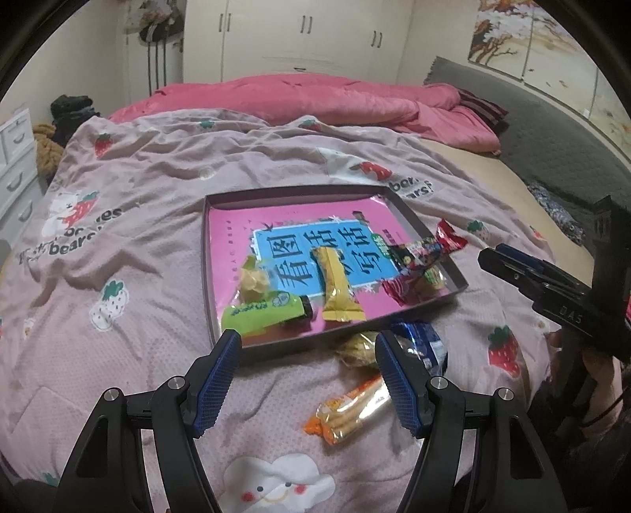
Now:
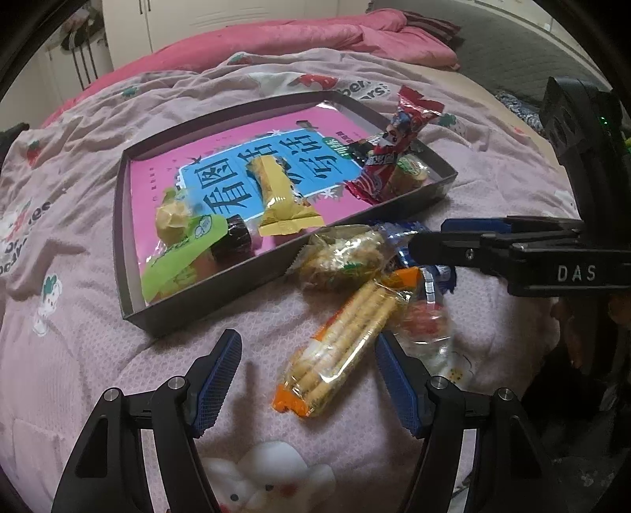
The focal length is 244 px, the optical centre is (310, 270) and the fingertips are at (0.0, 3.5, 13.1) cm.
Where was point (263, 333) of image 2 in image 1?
[308, 381]
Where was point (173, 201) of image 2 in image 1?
[257, 270]
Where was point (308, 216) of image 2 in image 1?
[356, 311]
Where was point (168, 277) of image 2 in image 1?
[248, 330]
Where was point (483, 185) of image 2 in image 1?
[488, 294]
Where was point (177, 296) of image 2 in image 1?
[254, 347]
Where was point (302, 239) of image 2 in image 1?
[348, 328]
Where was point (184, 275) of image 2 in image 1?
[259, 329]
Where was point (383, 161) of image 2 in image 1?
[414, 274]
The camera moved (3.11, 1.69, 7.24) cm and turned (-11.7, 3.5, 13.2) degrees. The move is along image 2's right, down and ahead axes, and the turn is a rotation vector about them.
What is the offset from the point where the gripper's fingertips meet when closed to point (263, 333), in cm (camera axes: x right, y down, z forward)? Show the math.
In image 1: (308, 381)
Lens distortion: too large to triangulate
Estimated depth ≈ 14.2 cm
Right of the camera ≈ -2.9 cm
Down from the camera ≈ 3.8 cm
Offset = (right, down, depth) - fingertips = (-2.9, 3.8, 14.2) - (0.0, 3.5, 13.1) = (-2.9, 0.3, 1.1) cm
Is that point where the fingertips would close? maybe
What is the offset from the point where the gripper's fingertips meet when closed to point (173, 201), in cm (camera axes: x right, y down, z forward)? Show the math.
In image 1: (257, 270)
Lens distortion: too large to triangulate
Estimated depth ≈ 15.9 cm
Right of the camera ≈ -10.4 cm
Down from the camera ≈ -5.2 cm
Offset = (right, down, depth) - fingertips = (-10.4, -5.2, 15.9) - (0.0, 3.5, 13.1) = (-10.4, -8.7, 2.8) cm
Is that point where the fingertips would close? no
